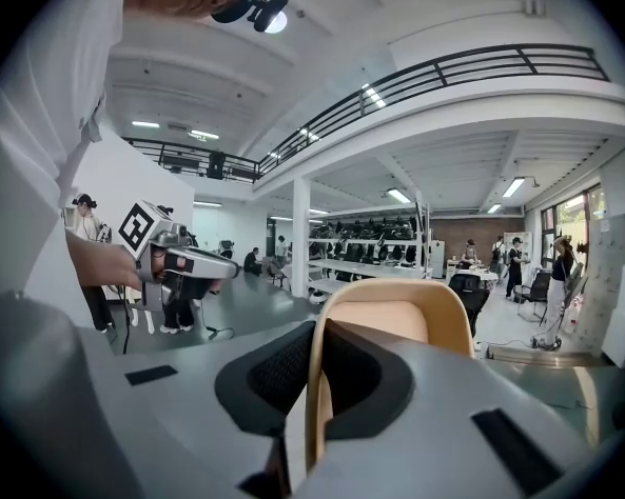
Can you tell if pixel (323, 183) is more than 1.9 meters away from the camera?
yes

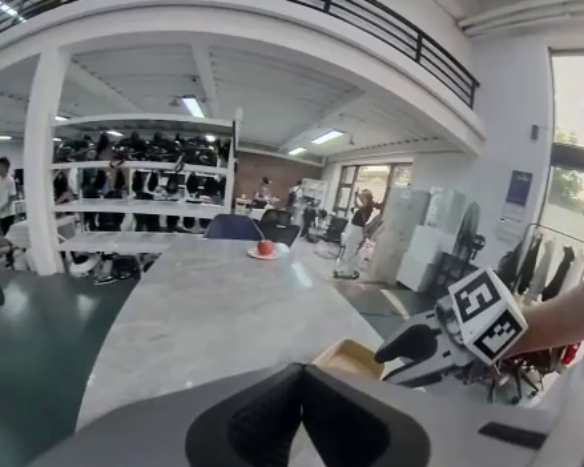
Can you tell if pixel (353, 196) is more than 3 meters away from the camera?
yes

